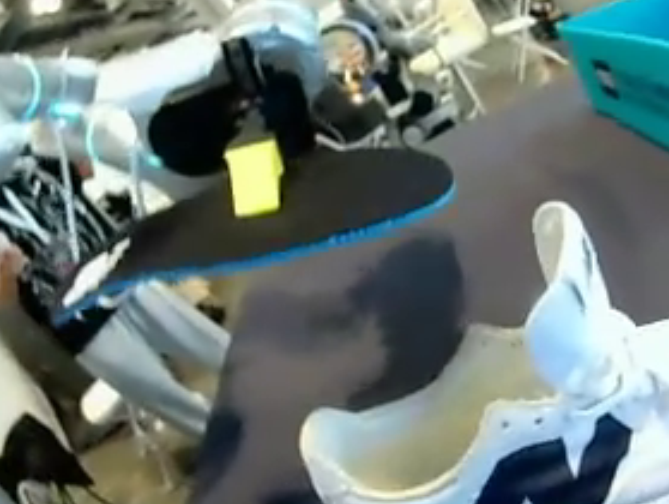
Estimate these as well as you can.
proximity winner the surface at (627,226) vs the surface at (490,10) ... The surface at (627,226)
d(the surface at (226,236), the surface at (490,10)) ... 502 cm
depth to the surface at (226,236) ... 24 cm
